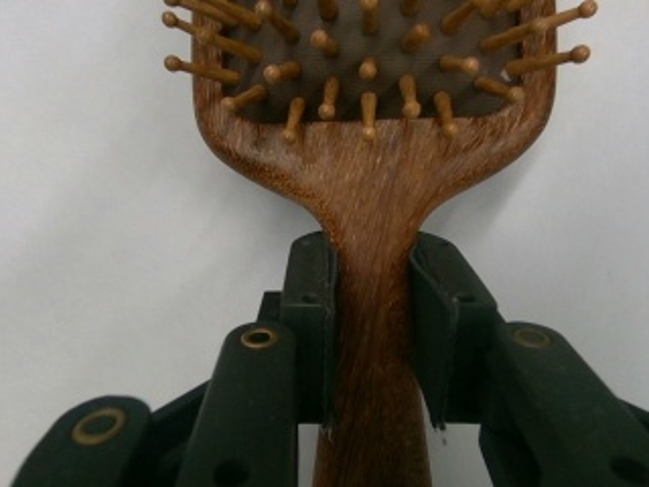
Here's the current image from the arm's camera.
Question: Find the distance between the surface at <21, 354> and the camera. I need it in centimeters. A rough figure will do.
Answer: The depth is 12 cm.

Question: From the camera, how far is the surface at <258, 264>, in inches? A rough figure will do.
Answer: Roughly 5 in.

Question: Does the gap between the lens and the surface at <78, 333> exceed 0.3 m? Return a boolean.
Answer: false

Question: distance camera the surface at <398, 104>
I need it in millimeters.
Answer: 82 mm, roughly.

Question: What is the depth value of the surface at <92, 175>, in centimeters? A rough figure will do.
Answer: Approximately 13 cm.

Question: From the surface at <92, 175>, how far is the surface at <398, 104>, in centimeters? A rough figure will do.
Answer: My estimate is 10 cm.

